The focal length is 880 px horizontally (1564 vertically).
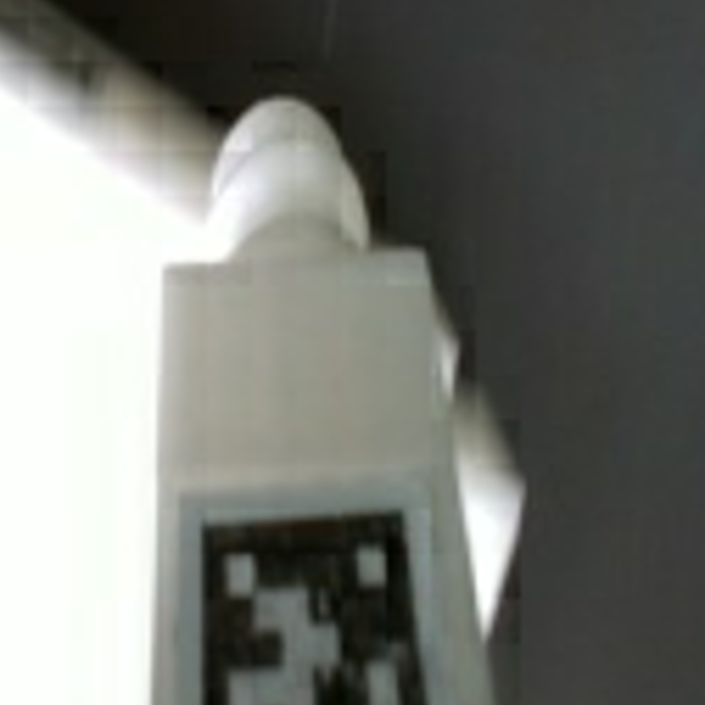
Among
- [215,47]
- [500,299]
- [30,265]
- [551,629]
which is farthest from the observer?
[551,629]

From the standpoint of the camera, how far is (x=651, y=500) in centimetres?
21.8

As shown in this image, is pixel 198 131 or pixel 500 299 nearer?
pixel 198 131

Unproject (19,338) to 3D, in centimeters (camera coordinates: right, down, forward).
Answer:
(-6.1, -0.2, 15.8)

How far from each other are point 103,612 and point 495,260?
9.6 centimetres

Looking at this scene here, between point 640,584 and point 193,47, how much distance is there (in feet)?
0.426

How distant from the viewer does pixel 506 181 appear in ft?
0.636

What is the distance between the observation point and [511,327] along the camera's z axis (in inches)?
7.95

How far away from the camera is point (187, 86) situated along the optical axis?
0.585ft

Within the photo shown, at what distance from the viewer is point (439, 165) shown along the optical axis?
7.50 inches

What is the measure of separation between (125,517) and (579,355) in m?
0.103

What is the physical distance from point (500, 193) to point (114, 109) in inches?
3.23

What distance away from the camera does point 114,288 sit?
0.544ft

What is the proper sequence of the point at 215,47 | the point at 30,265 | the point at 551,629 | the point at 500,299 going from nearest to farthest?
the point at 30,265 < the point at 215,47 < the point at 500,299 < the point at 551,629

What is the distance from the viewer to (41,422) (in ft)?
0.539

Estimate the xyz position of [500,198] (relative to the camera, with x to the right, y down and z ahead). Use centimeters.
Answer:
(3.1, -1.8, 19.5)

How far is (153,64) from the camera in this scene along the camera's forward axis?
17.6cm

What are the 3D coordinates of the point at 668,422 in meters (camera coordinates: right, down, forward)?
(0.073, 0.009, 0.214)

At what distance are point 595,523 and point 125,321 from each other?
0.379 feet

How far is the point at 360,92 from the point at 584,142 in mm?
49

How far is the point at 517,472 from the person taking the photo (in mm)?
210

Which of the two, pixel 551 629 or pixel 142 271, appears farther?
pixel 551 629

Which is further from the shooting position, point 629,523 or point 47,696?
point 629,523
